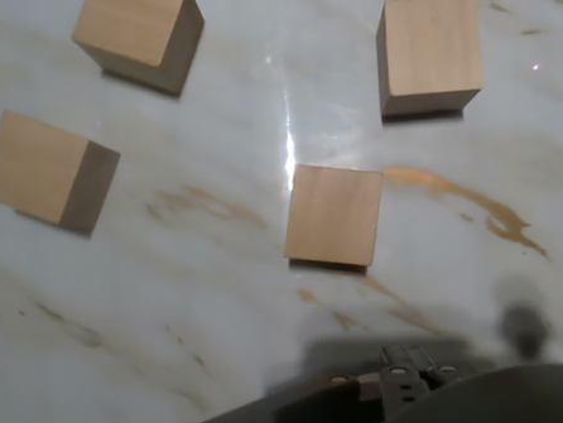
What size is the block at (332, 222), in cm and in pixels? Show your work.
Actual size ≈ 4.8 cm
Endpoints: (328, 261), (338, 169)
Size in pixels = √((338 − 328)² + (261 − 169)²) = 93 px
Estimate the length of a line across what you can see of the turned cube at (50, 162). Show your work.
Actual size ≈ 4.8 cm
Endpoints: (31, 216), (62, 132)
Size in pixels = √((62 − 31)² + (216 − 132)²) = 90 px
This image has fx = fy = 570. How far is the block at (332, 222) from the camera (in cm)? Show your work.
Depth = focal length × actual size ÷ size in pixels = 570 × 4.8 ÷ 93 = 29.4 cm
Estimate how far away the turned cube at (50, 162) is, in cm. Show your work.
Depth = focal length × actual size ÷ size in pixels = 570 × 4.8 ÷ 90 = 30.4 cm
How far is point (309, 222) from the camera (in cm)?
30.0
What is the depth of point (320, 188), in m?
0.30
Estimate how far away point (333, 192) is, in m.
0.30
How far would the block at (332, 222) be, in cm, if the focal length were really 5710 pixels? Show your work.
Depth = focal length × actual size ÷ size in pixels = 5710 × 4.8 ÷ 93 = 294.7 cm
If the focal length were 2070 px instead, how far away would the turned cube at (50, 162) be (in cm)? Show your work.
Depth = focal length × actual size ÷ size in pixels = 2070 × 4.8 ÷ 90 = 110.4 cm
